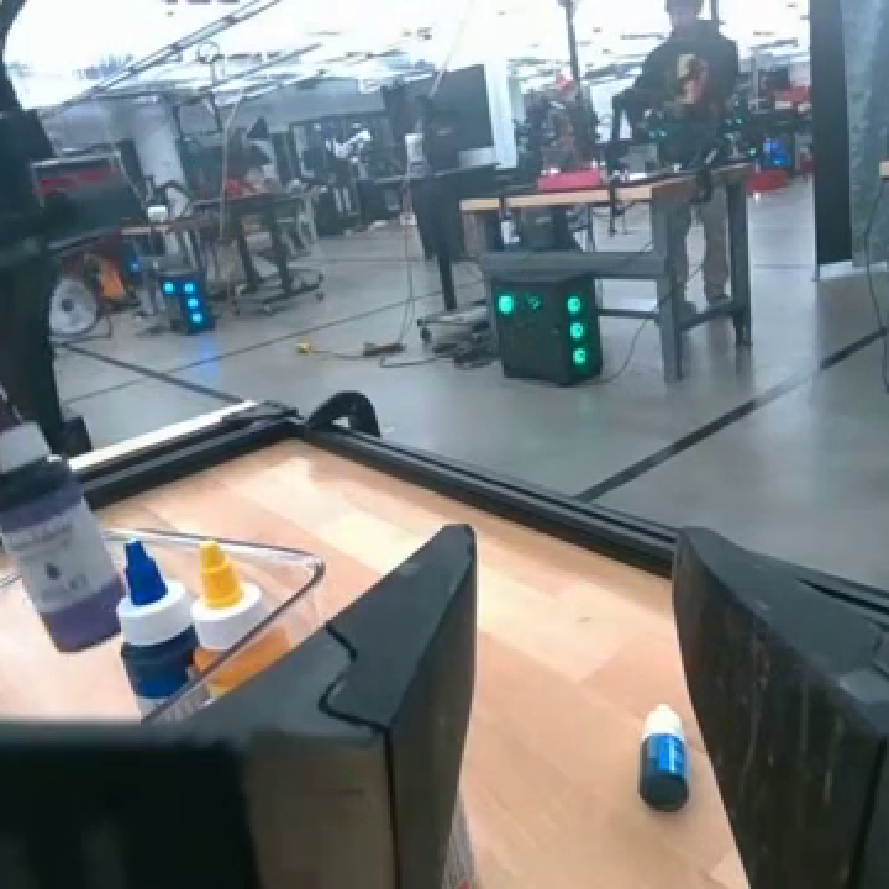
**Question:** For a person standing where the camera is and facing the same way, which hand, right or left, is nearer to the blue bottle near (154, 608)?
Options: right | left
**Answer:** left

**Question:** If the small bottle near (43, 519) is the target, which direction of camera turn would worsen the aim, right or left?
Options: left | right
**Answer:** right

